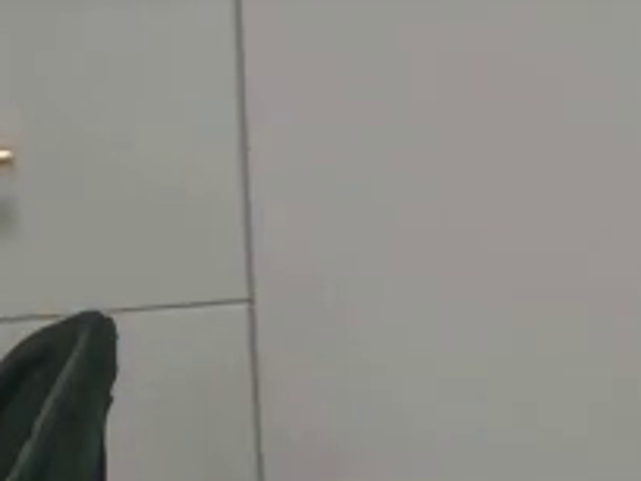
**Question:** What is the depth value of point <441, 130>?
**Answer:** 66.3 centimeters

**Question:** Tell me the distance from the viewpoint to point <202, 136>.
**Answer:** 62.7 centimeters

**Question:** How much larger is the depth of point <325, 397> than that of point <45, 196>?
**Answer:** 10.2 centimeters

